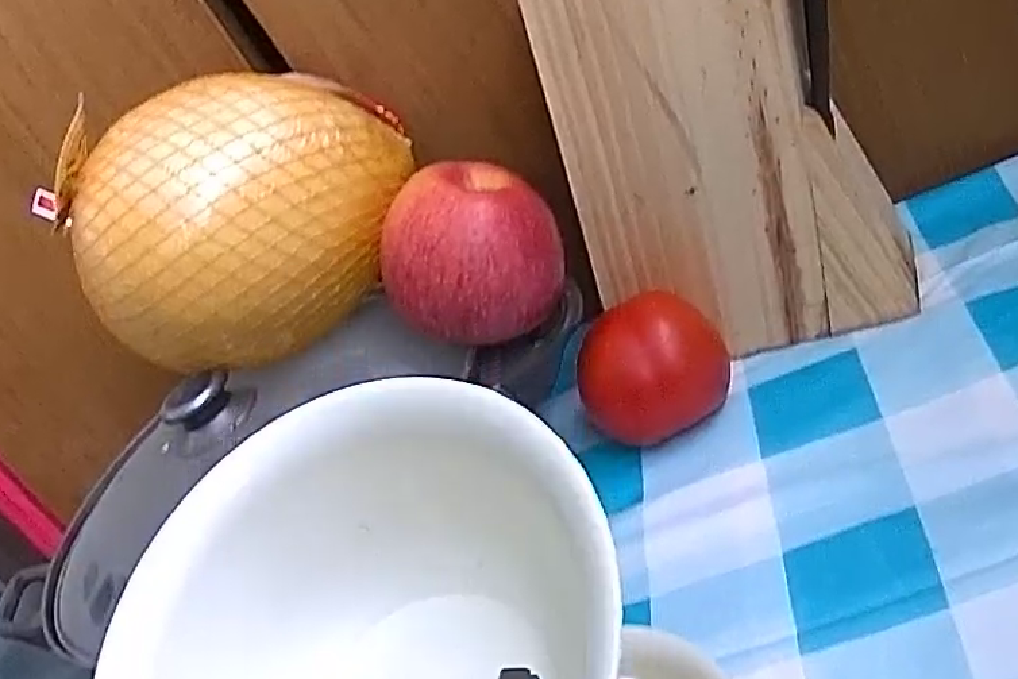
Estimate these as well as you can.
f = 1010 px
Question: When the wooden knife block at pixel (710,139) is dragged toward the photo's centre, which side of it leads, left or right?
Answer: left

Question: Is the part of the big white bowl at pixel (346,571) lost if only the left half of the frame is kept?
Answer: no

